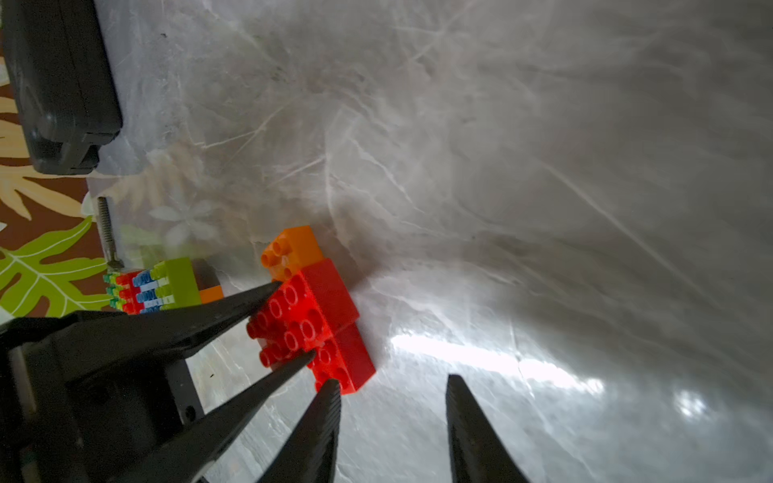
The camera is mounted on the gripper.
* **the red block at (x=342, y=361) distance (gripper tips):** 2.3 inches
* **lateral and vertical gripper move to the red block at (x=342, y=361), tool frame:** 0.9 inches to the left / 1.3 inches down
